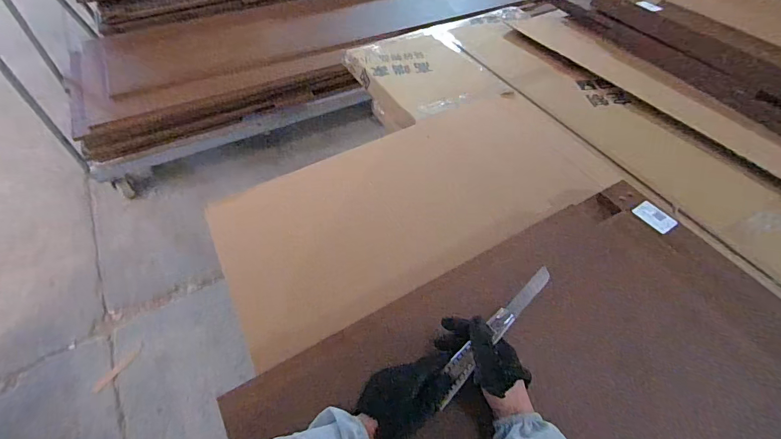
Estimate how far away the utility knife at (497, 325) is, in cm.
48.7
